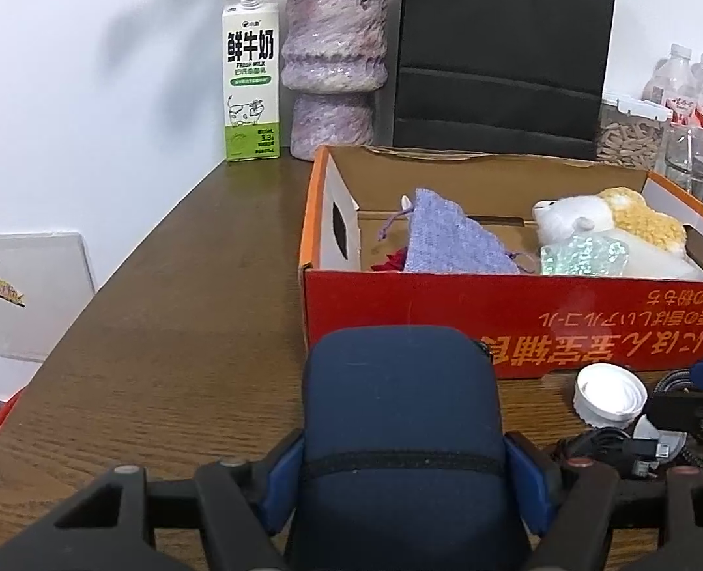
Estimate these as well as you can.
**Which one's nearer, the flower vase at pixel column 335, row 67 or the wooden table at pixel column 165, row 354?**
the wooden table

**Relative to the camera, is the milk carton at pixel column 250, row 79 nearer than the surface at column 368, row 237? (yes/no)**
no

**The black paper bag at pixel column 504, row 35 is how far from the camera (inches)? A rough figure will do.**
20 inches

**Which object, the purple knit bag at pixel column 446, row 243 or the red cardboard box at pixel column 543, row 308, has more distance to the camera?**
the purple knit bag

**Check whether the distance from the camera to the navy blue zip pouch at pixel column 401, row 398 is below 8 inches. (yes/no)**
yes

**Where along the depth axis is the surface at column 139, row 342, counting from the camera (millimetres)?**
294 millimetres

